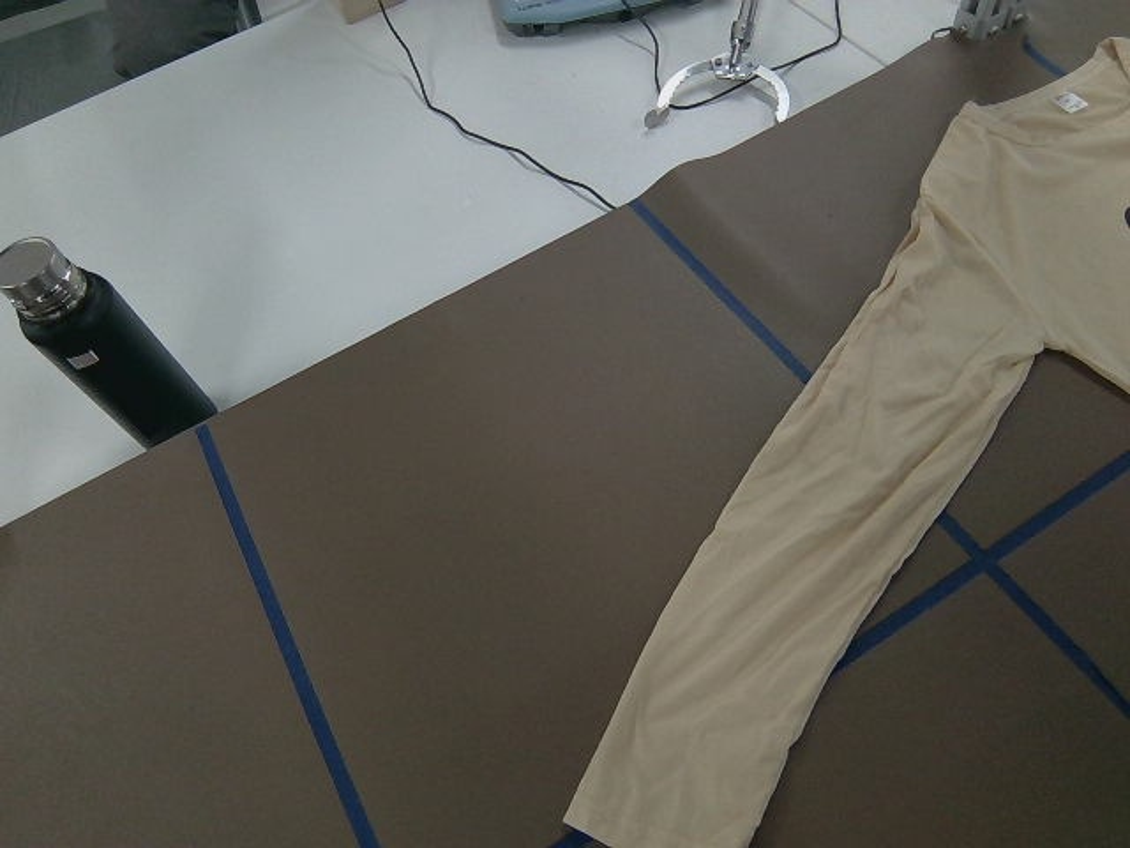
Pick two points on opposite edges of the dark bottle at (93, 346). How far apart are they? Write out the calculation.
Real size ≈ 6.8 cm
Endpoints: (66, 374), (131, 309)
Size in the image = √((131 − 66)² + (374 − 309)²) = 92 px
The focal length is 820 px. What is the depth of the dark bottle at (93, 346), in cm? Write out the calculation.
Depth = focal length × real size / size in the image = 820 × 6.8 / 92 = 60.6 cm
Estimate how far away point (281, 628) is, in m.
0.542
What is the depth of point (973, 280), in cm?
62.5
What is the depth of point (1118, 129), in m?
0.690
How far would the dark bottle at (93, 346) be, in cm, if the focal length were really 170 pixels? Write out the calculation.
Depth = focal length × real size / size in the image = 170 × 6.8 / 92 = 12.6 cm
